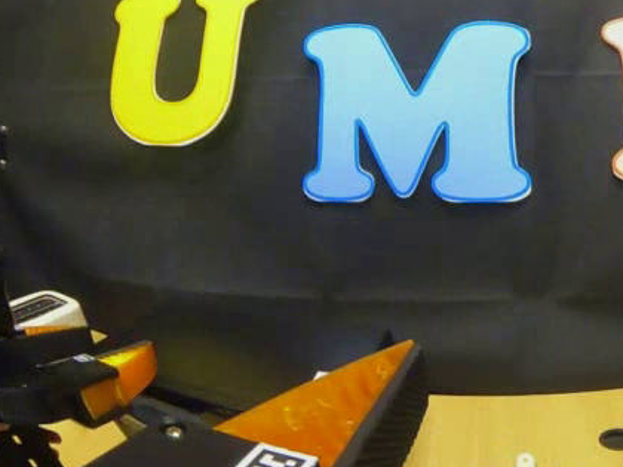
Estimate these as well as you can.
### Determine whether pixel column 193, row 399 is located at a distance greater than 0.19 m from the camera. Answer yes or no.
Yes

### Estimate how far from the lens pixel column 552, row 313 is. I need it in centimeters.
61.4 cm

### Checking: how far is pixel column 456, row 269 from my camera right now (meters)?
0.658 m

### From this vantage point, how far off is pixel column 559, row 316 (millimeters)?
611 mm

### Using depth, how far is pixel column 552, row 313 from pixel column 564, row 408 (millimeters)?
163 mm

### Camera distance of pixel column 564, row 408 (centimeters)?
56.4 cm

